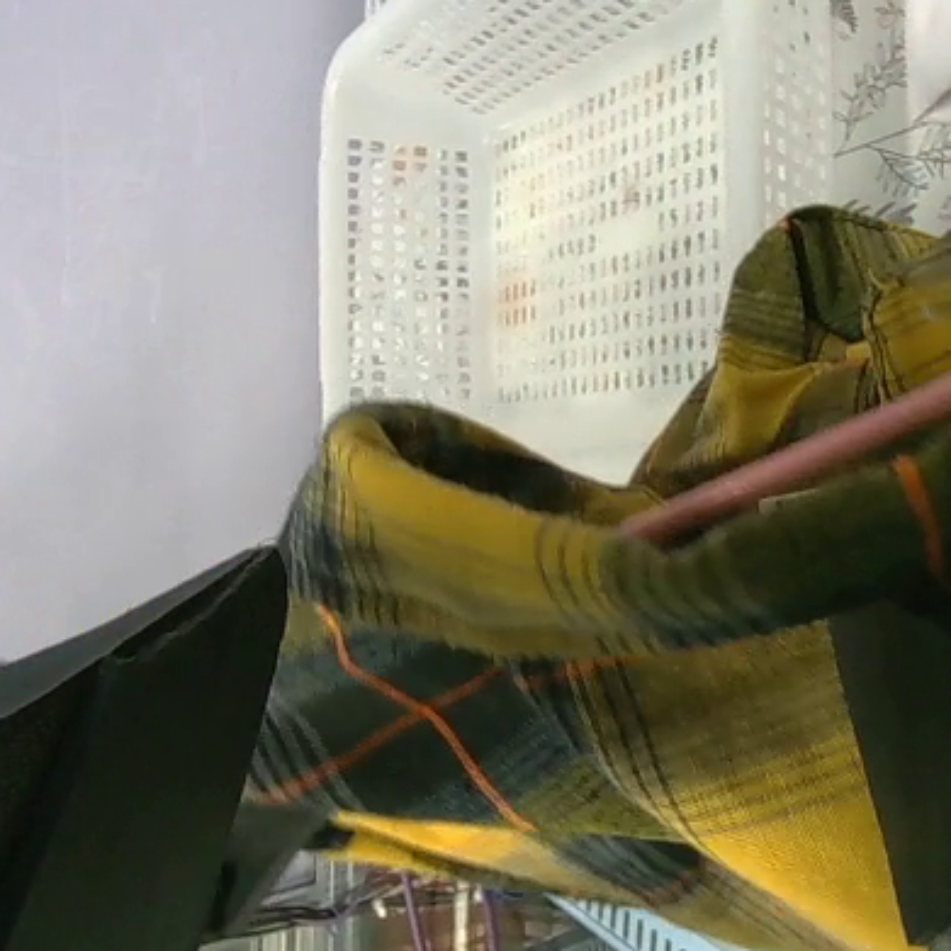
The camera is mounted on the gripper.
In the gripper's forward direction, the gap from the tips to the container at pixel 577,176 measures 402 millimetres.
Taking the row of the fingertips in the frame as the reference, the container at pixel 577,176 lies above it.
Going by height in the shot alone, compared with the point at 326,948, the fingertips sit higher.
